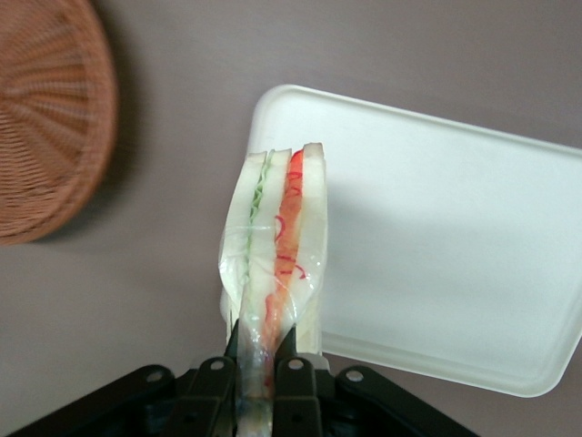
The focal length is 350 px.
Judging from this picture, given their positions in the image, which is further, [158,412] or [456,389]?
[456,389]

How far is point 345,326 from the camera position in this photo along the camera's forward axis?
0.39 metres

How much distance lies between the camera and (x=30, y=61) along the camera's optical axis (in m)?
0.33

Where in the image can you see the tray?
(437,237)

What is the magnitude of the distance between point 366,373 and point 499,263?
31.3 cm

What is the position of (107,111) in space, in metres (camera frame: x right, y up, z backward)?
(-0.158, 0.095, -0.299)

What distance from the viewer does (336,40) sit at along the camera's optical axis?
32.3 cm

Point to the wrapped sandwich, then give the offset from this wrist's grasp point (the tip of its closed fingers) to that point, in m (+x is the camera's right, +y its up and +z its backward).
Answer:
(277, 248), offset (0.005, 0.041, 0.012)

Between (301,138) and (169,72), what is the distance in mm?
143

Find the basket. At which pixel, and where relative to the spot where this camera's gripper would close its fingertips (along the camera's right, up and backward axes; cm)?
(50, 119), offset (-22.9, 15.5, -18.4)

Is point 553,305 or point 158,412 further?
point 553,305

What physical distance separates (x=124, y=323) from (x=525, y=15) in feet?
1.68

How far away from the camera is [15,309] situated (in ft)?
1.37

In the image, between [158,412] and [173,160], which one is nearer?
[158,412]

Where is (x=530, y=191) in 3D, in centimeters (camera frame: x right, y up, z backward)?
(23.0, 3.1, -34.0)

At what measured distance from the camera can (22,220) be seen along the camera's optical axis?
346mm

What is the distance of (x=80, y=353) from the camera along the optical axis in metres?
0.43

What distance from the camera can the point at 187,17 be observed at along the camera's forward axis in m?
0.33

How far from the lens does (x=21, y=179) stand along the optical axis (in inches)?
14.32

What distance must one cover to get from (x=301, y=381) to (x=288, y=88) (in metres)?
0.29
